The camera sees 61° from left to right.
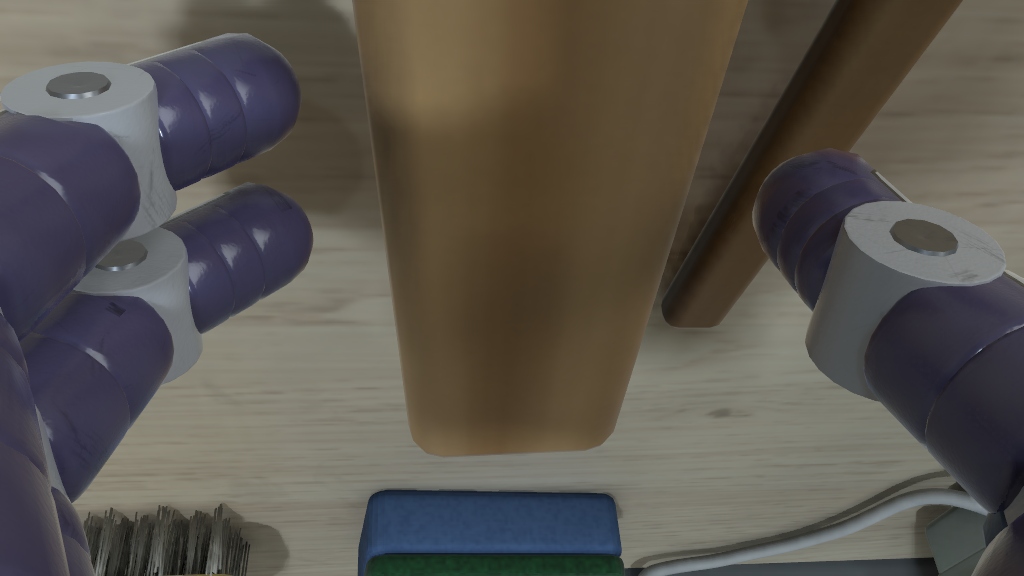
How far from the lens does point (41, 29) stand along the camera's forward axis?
0.145 meters

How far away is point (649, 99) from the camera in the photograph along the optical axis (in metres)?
0.115

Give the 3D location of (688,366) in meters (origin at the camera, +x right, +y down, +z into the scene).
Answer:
(0.052, 0.023, 0.256)

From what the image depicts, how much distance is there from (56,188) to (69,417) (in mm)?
25

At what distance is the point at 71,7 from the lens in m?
0.142

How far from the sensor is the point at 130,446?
0.275m

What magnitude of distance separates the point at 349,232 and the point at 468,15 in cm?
9.9

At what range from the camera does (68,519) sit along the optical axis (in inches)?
3.28

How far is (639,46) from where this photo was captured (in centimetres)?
10.8

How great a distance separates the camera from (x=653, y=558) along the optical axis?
1.340 feet

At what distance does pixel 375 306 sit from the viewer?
219 millimetres

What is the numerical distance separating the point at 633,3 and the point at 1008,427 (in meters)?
0.060

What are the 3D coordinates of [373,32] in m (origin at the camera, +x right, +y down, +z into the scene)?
(-0.017, -0.031, 0.106)

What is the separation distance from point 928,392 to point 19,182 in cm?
9.4

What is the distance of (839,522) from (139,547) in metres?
0.278

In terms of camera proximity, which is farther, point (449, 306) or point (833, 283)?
point (449, 306)

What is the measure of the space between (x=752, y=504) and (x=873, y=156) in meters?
0.209

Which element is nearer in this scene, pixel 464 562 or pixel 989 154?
pixel 989 154

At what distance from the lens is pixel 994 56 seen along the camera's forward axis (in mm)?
164

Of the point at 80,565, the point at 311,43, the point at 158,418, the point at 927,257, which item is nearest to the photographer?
the point at 80,565

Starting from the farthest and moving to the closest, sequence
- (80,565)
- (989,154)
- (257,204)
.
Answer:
(989,154), (257,204), (80,565)

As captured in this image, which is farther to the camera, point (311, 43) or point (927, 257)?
point (311, 43)

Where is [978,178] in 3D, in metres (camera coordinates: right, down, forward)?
(0.103, -0.024, 0.193)
